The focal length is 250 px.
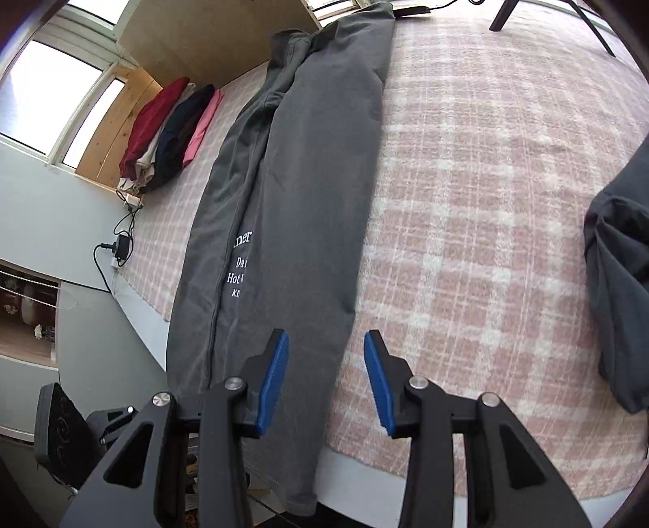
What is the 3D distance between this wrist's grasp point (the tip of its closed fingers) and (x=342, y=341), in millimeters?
40

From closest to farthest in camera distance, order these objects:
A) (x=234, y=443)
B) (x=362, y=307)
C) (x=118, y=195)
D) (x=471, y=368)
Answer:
(x=234, y=443) < (x=471, y=368) < (x=362, y=307) < (x=118, y=195)

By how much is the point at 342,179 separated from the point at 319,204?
2.7cm

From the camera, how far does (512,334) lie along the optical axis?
0.359 feet

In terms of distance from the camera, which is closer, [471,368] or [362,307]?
[471,368]

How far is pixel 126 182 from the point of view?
470 mm

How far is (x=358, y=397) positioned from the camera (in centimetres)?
15.0

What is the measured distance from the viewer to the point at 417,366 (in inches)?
5.35

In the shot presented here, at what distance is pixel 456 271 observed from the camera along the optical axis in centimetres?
13.7

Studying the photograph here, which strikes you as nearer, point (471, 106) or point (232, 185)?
point (471, 106)

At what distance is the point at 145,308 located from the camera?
0.386 meters

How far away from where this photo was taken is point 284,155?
223mm

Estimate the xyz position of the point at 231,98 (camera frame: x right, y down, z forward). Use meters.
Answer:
(-0.197, -0.365, 0.416)

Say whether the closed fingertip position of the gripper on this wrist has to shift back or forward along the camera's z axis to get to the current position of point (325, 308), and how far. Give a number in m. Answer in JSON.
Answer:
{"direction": "forward", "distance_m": 0.044}

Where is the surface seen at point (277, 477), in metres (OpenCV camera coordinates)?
(-0.038, 0.174, 0.153)

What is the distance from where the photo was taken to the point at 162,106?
0.377 meters

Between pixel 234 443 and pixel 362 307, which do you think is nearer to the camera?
pixel 234 443

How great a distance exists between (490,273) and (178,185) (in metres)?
0.514

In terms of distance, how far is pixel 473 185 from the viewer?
0.459ft

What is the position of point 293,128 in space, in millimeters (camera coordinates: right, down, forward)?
(-31, -145, 227)

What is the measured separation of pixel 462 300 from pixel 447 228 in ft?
0.152

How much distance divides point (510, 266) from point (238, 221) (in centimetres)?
24.4

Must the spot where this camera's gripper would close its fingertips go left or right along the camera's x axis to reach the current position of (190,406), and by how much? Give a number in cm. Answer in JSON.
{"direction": "left", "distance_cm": 4.4}

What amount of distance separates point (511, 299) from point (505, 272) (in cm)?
1.7

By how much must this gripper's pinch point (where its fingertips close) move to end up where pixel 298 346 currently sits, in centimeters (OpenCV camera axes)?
(-1.9, 1.8, 4.3)

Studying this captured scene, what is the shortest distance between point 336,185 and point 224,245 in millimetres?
142

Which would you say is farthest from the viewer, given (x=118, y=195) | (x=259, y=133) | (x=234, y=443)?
(x=118, y=195)
